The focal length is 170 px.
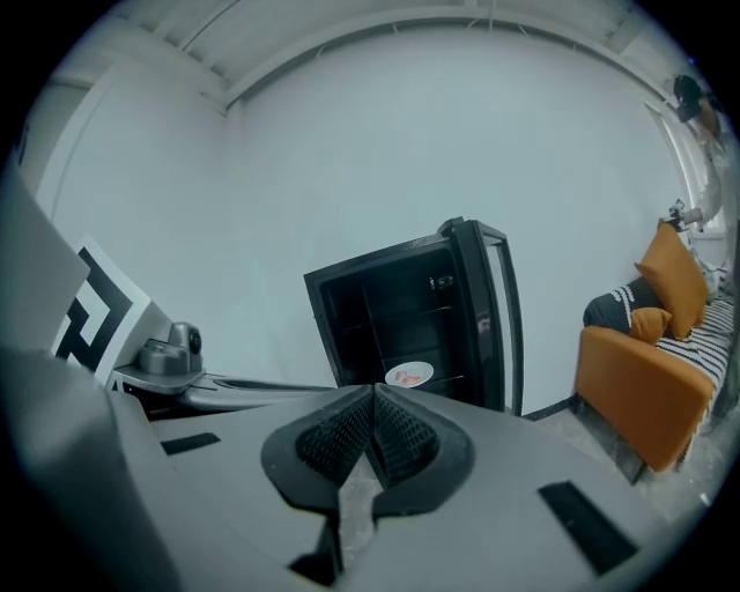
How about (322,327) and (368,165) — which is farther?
(368,165)

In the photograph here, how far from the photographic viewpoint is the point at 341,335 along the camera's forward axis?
47.3 centimetres

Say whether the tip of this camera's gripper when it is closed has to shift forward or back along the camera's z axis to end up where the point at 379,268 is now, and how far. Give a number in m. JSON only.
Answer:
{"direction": "forward", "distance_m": 0.313}

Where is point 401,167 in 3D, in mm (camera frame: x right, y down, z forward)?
(125, -560, 653)

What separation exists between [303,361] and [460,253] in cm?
91.5

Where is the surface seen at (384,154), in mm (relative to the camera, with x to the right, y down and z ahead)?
(52, -637, 658)

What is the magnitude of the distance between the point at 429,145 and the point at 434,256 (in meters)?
0.63

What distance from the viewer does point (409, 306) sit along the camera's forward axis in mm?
690

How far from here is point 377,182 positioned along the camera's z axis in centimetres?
68.3

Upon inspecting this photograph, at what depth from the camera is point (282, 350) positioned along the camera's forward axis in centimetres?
91.3

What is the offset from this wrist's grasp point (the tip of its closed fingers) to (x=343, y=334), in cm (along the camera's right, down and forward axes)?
(-7.6, 5.8, 38.3)

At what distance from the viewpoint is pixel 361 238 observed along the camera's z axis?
0.73 m

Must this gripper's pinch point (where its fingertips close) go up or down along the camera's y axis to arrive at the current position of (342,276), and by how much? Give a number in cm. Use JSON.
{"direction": "up", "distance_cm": 9.9}

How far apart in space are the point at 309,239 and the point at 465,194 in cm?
72.2

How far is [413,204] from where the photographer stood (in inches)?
26.28

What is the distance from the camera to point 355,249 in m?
0.74

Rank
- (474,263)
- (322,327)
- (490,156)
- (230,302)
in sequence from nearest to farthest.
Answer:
1. (474,263)
2. (322,327)
3. (490,156)
4. (230,302)

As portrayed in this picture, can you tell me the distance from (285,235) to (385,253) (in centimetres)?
67.1

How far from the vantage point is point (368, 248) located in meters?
0.73

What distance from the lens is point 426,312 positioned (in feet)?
2.22

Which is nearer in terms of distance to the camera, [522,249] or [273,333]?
[522,249]

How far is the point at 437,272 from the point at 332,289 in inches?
11.22

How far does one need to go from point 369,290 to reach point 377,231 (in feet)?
0.83

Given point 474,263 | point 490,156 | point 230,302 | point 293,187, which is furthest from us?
point 230,302

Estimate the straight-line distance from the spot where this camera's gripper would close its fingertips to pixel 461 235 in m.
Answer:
0.31

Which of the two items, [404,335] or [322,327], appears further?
[404,335]

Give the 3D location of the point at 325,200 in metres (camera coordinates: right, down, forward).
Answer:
(-0.221, -0.446, 0.742)
